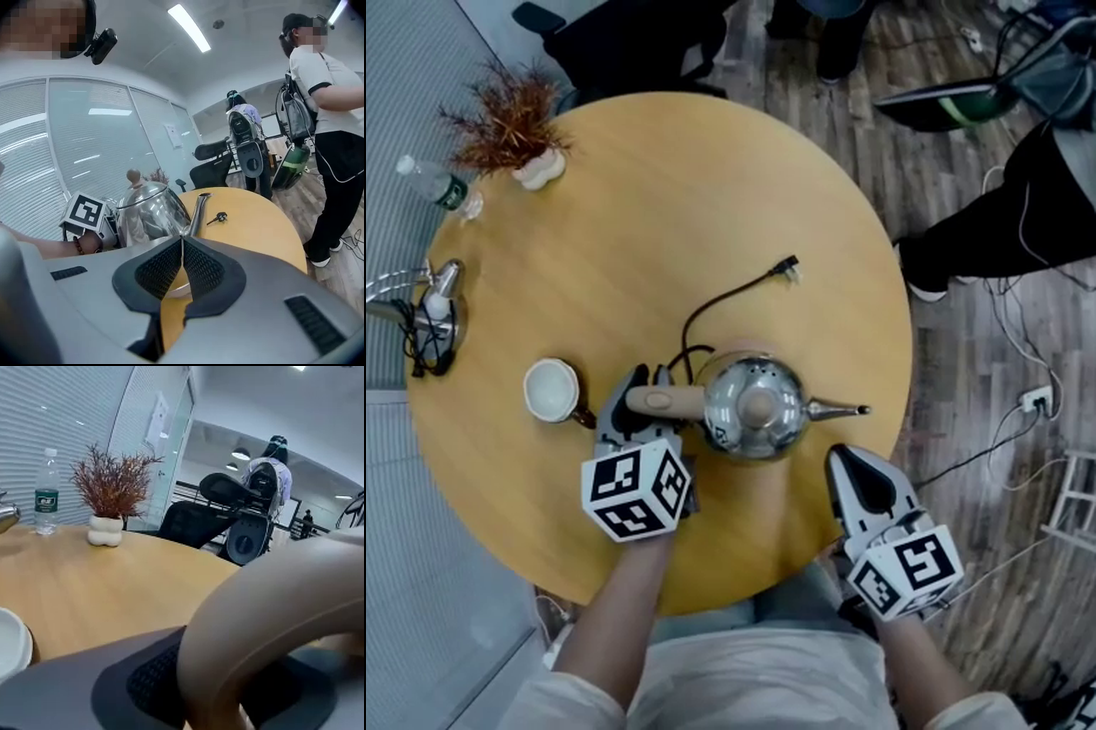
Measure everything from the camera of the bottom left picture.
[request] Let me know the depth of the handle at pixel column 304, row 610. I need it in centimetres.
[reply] Estimated at 4.8 centimetres.
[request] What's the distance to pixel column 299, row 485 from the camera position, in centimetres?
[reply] It's about 328.0 centimetres away.
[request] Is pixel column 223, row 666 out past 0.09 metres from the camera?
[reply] No
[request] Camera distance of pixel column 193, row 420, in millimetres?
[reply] Maybe 2705 millimetres.
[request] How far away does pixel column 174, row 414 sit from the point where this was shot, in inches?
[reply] I'd say 73.4 inches.
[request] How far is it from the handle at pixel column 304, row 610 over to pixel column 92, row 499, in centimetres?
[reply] About 48.8 centimetres, straight-line.
